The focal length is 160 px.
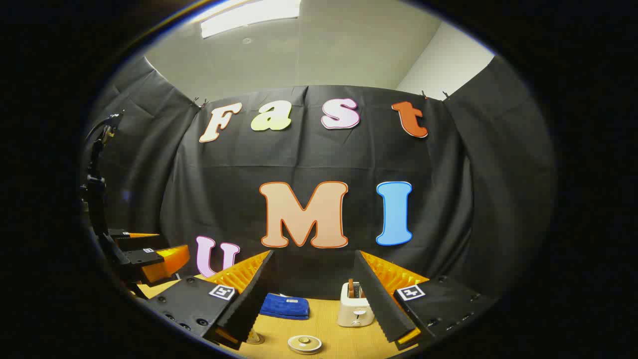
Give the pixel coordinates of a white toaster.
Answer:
[355,310]

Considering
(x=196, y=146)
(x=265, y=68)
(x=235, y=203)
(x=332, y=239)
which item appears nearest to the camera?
(x=332, y=239)

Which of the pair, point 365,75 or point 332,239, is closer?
point 332,239

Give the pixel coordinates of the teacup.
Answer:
[304,343]

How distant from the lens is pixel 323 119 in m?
0.771

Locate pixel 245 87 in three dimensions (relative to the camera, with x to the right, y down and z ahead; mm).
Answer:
(-1160, -1741, 1886)

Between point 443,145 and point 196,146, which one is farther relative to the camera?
point 196,146

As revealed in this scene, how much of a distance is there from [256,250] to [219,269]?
29.4 centimetres

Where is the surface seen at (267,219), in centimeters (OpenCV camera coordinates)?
(-22.7, 17.4, 66.0)

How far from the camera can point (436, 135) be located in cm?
65.7

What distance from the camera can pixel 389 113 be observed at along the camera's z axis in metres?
0.738

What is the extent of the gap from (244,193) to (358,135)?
0.619 metres

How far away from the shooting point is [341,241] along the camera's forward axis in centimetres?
61.3

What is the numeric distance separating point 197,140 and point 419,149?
1.307 meters

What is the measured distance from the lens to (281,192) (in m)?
0.670

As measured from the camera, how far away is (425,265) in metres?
0.497

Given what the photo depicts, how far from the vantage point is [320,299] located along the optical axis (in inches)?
22.49

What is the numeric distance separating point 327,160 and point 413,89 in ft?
6.602

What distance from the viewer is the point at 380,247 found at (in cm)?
58.3
